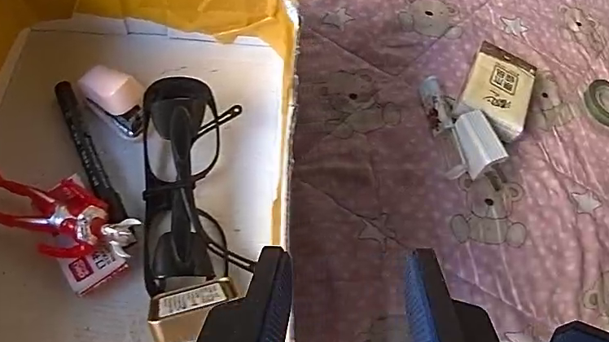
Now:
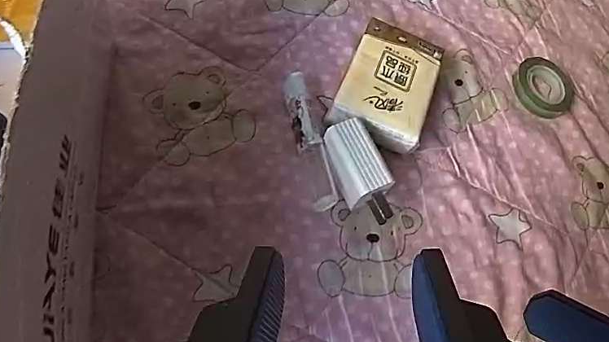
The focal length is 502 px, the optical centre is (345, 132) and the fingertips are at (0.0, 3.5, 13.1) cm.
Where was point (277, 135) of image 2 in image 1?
[417, 122]
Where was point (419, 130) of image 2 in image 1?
[523, 124]
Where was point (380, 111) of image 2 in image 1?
[495, 107]
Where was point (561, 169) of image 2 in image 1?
out of view
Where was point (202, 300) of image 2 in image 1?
[365, 239]
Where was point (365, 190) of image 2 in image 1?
[487, 162]
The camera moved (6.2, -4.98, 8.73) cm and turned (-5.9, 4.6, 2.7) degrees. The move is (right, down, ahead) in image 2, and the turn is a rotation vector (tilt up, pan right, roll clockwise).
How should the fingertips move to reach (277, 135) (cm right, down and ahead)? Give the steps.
In image 1: (417, 122)
Lens distortion: small
With the camera's turn undone = (417, 122) rotated by (5.9, -4.6, -2.7) degrees = (375, 68)
Parallax in x = 375 - 277 = 98 px
Pixels from centre = 375 - 345 = 30 px
Depth = (focal length * move right - pixels from centre * move ahead) / parallax = (502 * 6.2 - 30 * 8.73) / 98 = (3112.4 - 261.9) / 98 = 2850.5 / 98 = 29.1 cm
Right of the camera = (x - centre x) * depth / focal length = (277 - 345) * 29.1 / 502 = -3.9 cm
Down from the camera = (y - centre y) * depth / focal length = (135 - 132) * 29.1 / 502 = 0.2 cm
Offset = (right, down, depth) - fingertips = (-3.9, 0.2, 29.1) - (0.0, 3.5, 13.1) = (-3.9, -3.3, 16.0) cm
Between the fingers? no
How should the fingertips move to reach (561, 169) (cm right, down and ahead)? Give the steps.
In image 1: out of view, so can't triangulate
Depth by eye ≈ 32.8 cm
Right of the camera ≈ 15.1 cm
Down from the camera ≈ 2.6 cm
Offset = (right, down, depth) - fingertips = (15.1, 2.6, 32.8) - (0.0, 3.5, 13.1) = (15.1, -0.9, 19.7) cm
Between the fingers? no
